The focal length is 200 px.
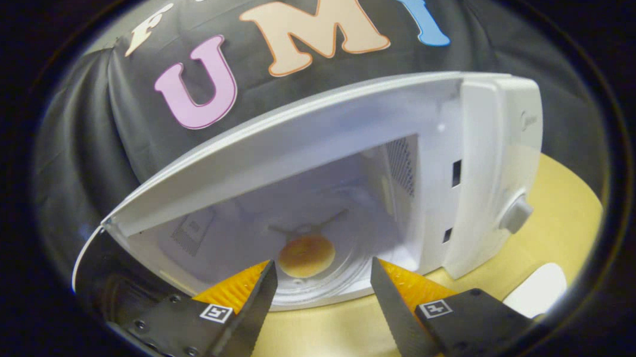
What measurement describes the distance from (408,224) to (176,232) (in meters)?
0.296

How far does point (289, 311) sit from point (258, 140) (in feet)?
0.927

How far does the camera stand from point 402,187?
165mm

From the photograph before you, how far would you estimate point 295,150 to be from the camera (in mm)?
96

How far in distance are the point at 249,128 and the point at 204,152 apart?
3.0 centimetres

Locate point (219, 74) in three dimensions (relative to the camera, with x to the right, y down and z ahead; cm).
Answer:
(-27.5, -33.3, 39.8)

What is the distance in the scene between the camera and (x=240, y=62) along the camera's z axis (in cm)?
39.2

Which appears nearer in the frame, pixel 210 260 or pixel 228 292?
pixel 228 292

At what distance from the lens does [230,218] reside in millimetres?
343

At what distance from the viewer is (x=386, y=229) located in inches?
9.97

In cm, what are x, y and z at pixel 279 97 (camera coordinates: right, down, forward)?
(-10.6, -25.1, 46.6)

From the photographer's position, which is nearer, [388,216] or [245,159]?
[245,159]

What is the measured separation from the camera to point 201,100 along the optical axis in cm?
42.8

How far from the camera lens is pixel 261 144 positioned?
9.1cm

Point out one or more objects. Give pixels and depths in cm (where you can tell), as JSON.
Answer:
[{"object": "white microwave", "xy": [475, 161], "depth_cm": 9.6}, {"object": "white plate", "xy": [535, 289]}, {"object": "control knob", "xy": [516, 215]}, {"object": "doughnut", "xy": [306, 255], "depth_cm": 23.8}]

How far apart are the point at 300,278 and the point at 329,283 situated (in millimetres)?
41

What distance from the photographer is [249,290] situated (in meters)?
0.091
